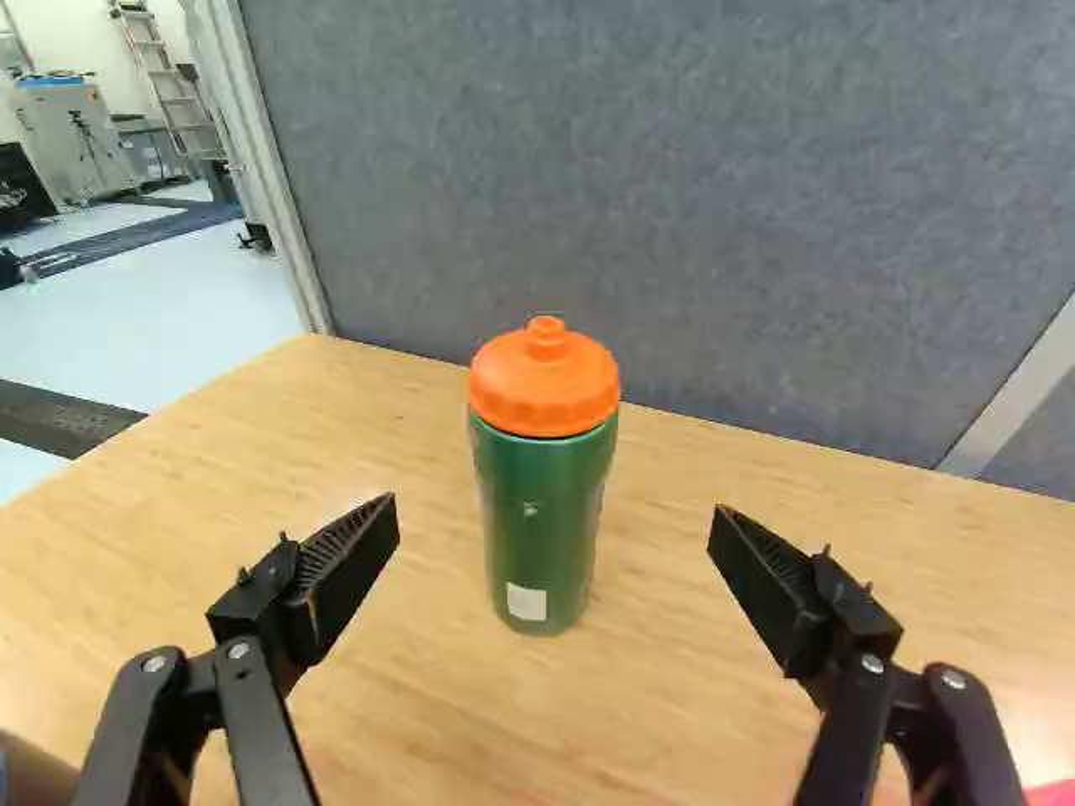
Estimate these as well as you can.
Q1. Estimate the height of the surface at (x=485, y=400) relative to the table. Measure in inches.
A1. 7.8

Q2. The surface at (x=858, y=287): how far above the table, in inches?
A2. 6.6

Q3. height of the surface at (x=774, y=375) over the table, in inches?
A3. 2.3

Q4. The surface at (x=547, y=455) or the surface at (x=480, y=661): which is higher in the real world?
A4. surface at (x=547, y=455)

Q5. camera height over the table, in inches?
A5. 11.8

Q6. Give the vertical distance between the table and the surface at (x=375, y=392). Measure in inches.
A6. 0.0

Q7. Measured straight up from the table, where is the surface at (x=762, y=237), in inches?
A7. 7.9

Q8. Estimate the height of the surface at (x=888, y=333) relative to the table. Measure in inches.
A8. 5.0

